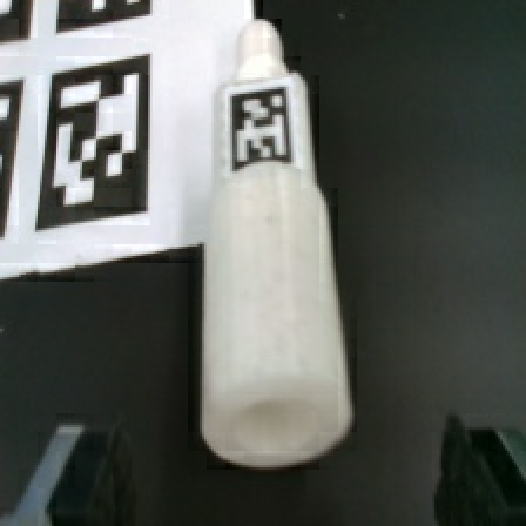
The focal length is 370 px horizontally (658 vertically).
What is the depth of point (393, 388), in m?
0.13
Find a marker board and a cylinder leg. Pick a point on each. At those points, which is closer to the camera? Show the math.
Marker board: at (71, 142), depth ≈ 16.8 cm
Cylinder leg: at (271, 282), depth ≈ 9.9 cm
Compare the depths: 9.9 < 16.8
Closer to the camera: cylinder leg
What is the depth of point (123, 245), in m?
0.15
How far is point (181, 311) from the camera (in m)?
0.15
